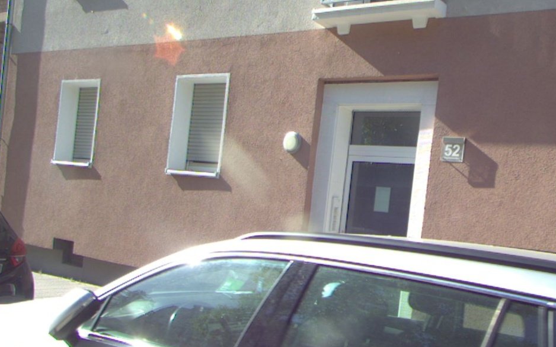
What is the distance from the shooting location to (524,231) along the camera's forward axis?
5.60 meters

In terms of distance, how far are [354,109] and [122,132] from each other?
4.09m

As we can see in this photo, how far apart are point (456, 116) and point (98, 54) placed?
21.2 ft

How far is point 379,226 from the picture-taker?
7239 millimetres

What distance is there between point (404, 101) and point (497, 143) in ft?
4.30

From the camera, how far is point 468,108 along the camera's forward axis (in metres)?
6.17

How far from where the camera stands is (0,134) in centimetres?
1190

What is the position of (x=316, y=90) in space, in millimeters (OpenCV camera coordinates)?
(499, -994, 7508)

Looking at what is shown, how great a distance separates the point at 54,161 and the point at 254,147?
4526mm

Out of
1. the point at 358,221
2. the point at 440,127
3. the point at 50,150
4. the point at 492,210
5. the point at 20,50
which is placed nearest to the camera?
the point at 492,210

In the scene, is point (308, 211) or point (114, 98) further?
point (114, 98)

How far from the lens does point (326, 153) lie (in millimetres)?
7443

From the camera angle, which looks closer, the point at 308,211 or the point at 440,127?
the point at 440,127

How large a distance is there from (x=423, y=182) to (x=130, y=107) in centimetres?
514

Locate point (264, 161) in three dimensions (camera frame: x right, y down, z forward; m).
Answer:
(-0.17, -0.14, 7.90)

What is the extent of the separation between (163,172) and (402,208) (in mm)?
3847

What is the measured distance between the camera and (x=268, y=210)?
25.4ft

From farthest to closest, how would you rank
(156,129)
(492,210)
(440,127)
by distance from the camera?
(156,129), (440,127), (492,210)

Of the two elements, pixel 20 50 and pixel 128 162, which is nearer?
pixel 128 162

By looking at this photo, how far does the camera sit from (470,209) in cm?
598

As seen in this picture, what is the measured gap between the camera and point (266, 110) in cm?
796

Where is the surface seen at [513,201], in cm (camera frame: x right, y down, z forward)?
(240, 26, 572)

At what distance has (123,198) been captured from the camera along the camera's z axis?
31.6 ft
